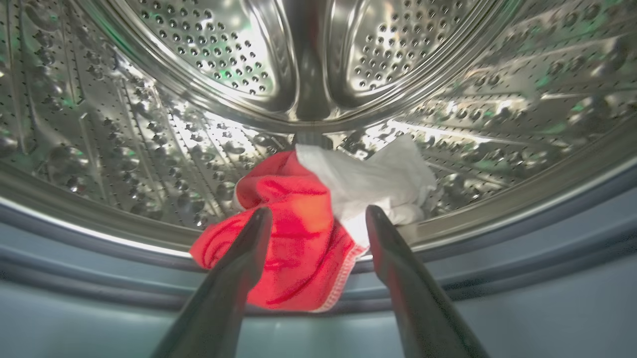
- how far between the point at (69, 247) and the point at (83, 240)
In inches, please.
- approx. 0.3 inches
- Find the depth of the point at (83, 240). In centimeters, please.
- approx. 14.0 centimeters
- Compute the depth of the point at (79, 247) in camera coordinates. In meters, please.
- approx. 0.136 meters
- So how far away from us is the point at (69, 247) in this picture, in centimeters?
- approx. 13.2 centimeters
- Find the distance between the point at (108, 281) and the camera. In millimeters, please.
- approx. 130 millimeters
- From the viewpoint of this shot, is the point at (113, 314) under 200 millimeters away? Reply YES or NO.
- YES
